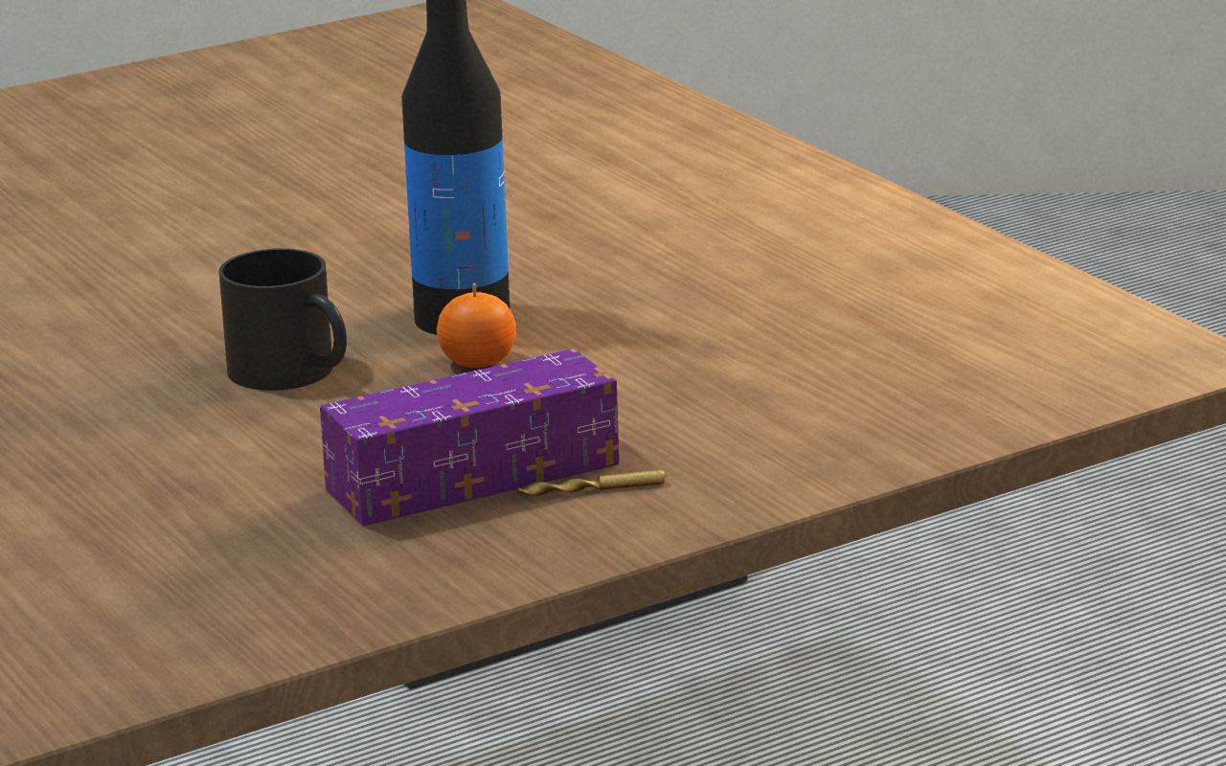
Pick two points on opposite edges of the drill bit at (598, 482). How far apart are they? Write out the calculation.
True size ~ 10.3 cm
Edge pixels: (517, 490), (664, 476)
Size in pixels = sqrt((664 - 517)**2 + (490 - 476)**2) = 148 px
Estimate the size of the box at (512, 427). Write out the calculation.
True size ~ 20.9 cm
Edge pixels: (325, 469), (617, 404)
Size in pixels = sqrt((617 - 325)**2 + (469 - 404)**2) = 299 px
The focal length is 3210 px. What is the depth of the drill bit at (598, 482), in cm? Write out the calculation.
Distance from the camera = focal length * true size / size in pixels = 3210 * 10.3 / 148 = 223.4 cm
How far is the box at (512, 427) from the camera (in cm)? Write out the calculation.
Distance from the camera = focal length * true size / size in pixels = 3210 * 20.9 / 299 = 224.4 cm
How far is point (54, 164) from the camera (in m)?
2.895
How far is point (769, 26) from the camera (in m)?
5.336
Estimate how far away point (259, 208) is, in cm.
277.5
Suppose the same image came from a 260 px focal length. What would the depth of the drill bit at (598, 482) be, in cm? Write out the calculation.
Distance from the camera = focal length * true size / size in pixels = 260 * 10.3 / 148 = 18.1 cm
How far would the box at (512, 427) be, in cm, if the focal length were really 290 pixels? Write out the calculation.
Distance from the camera = focal length * true size / size in pixels = 290 * 20.9 / 299 = 20.3 cm
